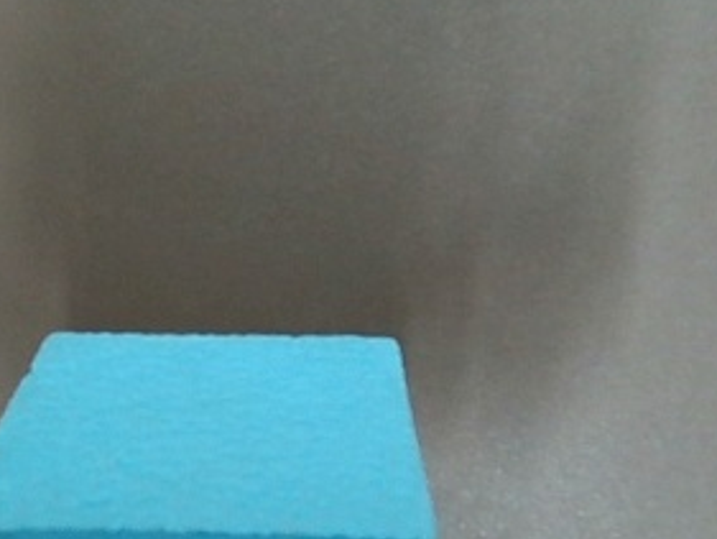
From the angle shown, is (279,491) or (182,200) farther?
(182,200)

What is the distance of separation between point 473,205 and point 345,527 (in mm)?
87

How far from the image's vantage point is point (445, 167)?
0.185m

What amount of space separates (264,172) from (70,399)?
65 mm

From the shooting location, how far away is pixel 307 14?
0.182 meters

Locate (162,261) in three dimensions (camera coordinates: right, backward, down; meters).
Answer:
(-0.039, -0.192, -0.001)

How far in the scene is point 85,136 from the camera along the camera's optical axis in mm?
189

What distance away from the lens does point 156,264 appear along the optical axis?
192 mm

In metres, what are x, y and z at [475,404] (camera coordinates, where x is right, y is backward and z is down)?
(0.022, -0.192, 0.026)

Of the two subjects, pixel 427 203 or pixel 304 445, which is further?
pixel 427 203

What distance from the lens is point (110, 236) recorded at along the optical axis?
0.629ft

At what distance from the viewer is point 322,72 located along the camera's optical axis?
0.184 meters

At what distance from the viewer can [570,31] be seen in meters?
0.180

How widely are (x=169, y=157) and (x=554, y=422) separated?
0.293 feet

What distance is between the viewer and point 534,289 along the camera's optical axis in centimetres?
18.8

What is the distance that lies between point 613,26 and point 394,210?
50mm

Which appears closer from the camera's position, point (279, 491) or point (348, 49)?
point (279, 491)

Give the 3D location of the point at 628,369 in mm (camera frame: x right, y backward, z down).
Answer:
(50, -189, 19)

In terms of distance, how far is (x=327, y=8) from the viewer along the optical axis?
0.596 ft
